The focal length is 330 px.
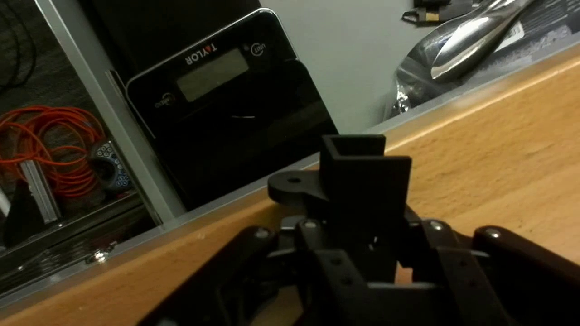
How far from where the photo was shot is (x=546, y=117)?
189mm

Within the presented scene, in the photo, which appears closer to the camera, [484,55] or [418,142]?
[418,142]

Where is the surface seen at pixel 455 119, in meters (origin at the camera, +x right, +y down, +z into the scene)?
(0.093, -0.026, 0.188)

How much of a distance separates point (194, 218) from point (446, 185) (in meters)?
0.167

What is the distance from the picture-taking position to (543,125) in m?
0.190

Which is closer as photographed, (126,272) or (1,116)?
(126,272)

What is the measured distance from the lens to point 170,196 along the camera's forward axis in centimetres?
30.3

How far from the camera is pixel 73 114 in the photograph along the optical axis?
1087mm

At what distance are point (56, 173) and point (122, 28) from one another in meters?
1.031

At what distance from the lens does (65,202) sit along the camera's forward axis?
3.688 ft

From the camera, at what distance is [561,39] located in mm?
299

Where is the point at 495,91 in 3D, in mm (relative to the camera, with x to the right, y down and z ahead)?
(120, -43, 196)

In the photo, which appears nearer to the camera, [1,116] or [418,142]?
[418,142]

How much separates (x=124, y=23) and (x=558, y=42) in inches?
14.92

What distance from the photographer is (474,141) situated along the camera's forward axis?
190 millimetres

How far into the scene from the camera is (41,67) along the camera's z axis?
42.45 inches
